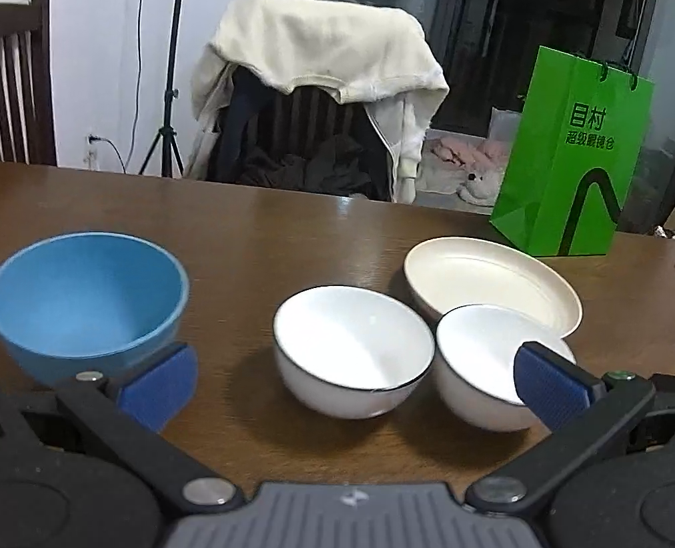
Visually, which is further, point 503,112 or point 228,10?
point 503,112

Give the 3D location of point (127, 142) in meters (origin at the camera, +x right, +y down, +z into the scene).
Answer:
(-0.767, -0.461, 1.650)

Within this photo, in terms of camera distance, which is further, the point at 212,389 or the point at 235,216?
the point at 235,216

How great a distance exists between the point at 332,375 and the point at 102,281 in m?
0.198

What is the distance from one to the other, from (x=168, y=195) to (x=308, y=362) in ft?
1.174

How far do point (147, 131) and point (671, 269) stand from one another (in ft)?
5.377

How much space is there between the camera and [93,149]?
149.9 cm

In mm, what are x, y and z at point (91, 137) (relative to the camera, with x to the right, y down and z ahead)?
(-822, -433, 1467)

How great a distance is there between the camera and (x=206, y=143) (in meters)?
1.309

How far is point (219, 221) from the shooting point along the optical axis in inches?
22.87

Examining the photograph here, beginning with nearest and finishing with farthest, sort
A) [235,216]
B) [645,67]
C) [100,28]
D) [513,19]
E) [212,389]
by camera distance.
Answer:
[212,389] → [235,216] → [100,28] → [645,67] → [513,19]

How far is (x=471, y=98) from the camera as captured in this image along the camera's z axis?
143.91 inches

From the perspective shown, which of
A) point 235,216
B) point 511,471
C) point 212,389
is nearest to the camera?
point 511,471

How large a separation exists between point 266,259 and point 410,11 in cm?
174.1

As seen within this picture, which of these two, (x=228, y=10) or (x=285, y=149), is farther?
(x=285, y=149)

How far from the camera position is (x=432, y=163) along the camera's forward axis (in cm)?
315.2

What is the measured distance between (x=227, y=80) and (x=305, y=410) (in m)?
1.084

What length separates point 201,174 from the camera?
4.435 feet

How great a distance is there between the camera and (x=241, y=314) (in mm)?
443

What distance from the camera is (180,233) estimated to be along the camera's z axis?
0.542 metres

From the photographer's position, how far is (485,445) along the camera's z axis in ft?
1.154

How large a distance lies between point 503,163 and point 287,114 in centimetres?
236.8

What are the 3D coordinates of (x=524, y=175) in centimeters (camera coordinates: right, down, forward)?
(25.4, -13.1, 63.4)
